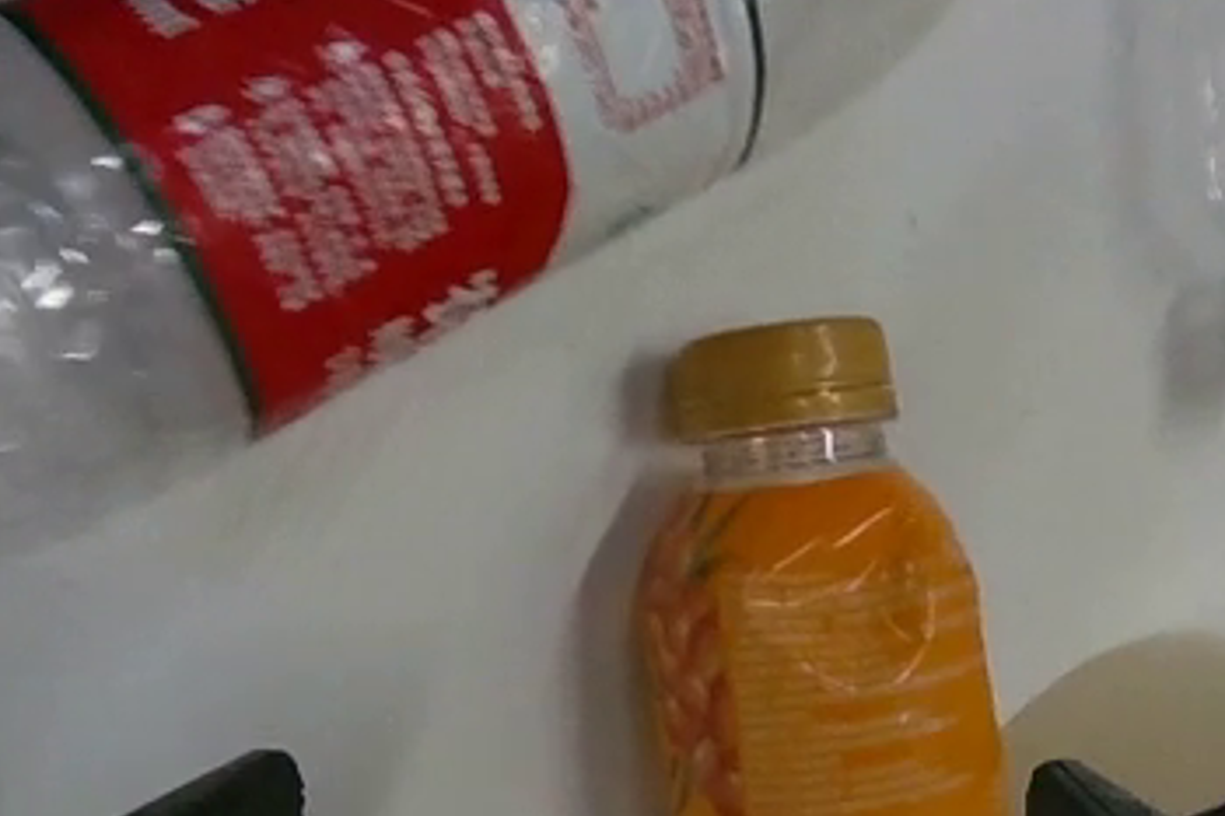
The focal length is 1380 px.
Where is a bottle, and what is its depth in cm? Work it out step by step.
Pixel: (831, 751)
Opposite edges: (647, 678), (979, 624)
Size in pixels = sqrt((979 - 647)^2 + (678 - 624)^2) = 336 px
Actual size: about 6.1 cm
Distance = focal length * actual size / size in pixels = 1380 * 6.1 / 336 = 25.1 cm
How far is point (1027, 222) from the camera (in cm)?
31.5
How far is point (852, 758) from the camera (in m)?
0.237
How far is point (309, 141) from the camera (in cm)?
16.4
